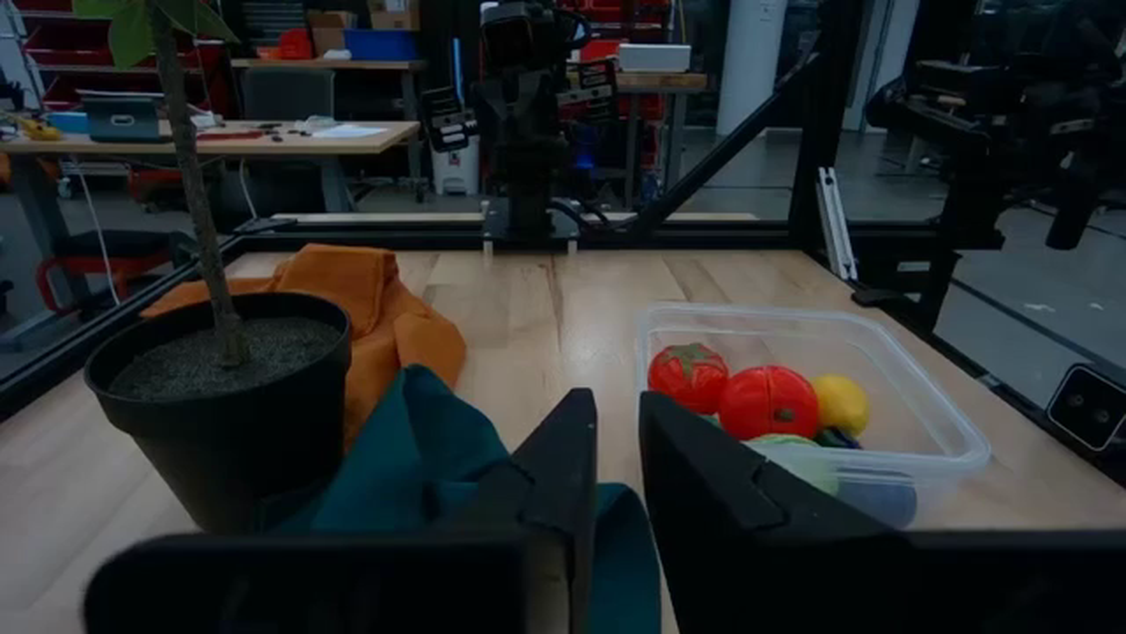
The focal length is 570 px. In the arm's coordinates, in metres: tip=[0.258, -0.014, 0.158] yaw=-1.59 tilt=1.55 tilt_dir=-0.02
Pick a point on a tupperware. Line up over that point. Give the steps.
Tupperware: at (915, 381)
Going straight down, the gripper lands: below the picture
Offset right in the picture ≈ 0.192 m
Offset up in the picture ≈ 0.195 m
Picture right, in the arm's axes = (cos(yaw), sin(yaw)) = (cos(-1.59), sin(-1.59)) = (-0.019, -1.000)
Picture up, in the arm's axes = (-sin(yaw), cos(yaw)) = (1.000, -0.019)
Move = offset right × picture right + offset up × picture up = 0.192 × (-0.019, -1.000) + 0.195 × (1.000, -0.019) = (0.191, -0.196) m
Goal = tip + move = (0.258, -0.014) + (0.191, -0.196) = (0.449, -0.210) m
Distance to move = √(0.191² + (-0.196)²) = 0.274 m
Lined up to begin with (within 0.02 m)? 0.274 ≥ 0.02, so no
